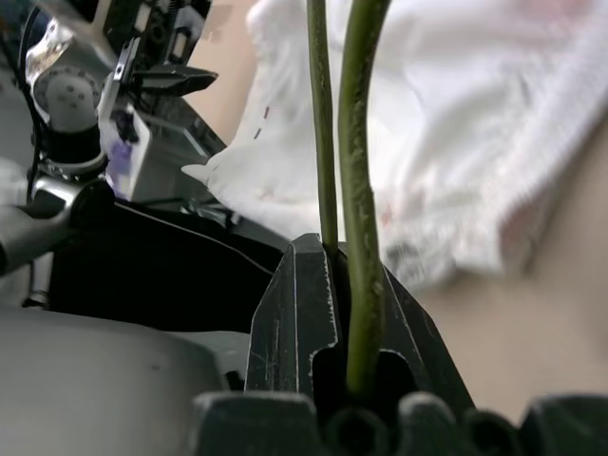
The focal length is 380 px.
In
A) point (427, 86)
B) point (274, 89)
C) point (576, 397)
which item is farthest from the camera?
point (274, 89)

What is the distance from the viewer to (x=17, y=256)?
35.4cm

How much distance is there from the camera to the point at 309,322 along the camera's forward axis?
6.1 centimetres

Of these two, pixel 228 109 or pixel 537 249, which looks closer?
pixel 537 249

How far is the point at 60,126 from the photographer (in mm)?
365

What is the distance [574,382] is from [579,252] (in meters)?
0.054

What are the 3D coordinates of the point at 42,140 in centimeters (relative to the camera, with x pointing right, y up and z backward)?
(-25.9, 8.8, -37.4)

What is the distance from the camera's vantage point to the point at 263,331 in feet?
0.209

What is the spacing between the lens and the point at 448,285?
199mm

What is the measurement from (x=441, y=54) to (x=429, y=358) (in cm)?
20.0

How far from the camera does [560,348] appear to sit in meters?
0.157

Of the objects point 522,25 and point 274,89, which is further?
point 274,89

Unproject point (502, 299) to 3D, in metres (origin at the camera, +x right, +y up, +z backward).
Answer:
(0.097, -0.034, -0.177)

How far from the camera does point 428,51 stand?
8.45 inches

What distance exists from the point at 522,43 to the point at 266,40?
0.257m

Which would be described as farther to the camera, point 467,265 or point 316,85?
point 467,265

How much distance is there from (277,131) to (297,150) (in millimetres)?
40

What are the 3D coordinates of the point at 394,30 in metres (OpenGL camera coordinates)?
(0.059, 0.121, -0.229)

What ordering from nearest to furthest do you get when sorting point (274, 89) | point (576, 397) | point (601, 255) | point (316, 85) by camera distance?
point (576, 397)
point (316, 85)
point (601, 255)
point (274, 89)

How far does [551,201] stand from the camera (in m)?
0.167

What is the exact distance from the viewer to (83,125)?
1.228 feet
